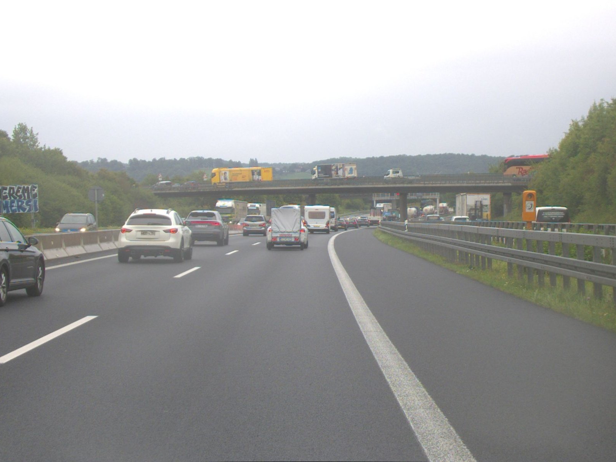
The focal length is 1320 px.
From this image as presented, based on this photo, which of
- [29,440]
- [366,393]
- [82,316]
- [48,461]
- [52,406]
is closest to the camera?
[48,461]

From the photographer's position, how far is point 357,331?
17.2 m

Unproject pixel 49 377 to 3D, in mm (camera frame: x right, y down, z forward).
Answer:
(-2368, 1338, 12097)

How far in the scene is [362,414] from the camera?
10001 mm

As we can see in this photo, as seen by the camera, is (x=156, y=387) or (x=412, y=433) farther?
(x=156, y=387)

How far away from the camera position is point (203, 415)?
32.6ft

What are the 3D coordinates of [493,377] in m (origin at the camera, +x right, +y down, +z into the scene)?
(1.72, 1.35, 12.25)

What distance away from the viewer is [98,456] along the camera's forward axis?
828 cm

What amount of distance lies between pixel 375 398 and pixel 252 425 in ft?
5.81

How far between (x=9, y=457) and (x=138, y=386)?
3.42m

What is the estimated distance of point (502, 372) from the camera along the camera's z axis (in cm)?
1256

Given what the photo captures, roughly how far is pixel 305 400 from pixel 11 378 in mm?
2958

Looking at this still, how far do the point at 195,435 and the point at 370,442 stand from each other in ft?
4.04

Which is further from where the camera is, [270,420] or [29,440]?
[270,420]

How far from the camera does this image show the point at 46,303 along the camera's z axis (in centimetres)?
2162

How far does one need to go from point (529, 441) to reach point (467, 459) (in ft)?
2.83

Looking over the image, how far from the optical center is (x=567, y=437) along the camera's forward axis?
9043 mm

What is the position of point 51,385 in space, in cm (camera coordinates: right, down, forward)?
(-225, 134, 1156)

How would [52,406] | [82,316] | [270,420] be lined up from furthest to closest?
[82,316] → [52,406] → [270,420]

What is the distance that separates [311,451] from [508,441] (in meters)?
1.36

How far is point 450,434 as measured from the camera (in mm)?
9120

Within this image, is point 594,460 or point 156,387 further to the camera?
point 156,387

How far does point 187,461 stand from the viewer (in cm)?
811
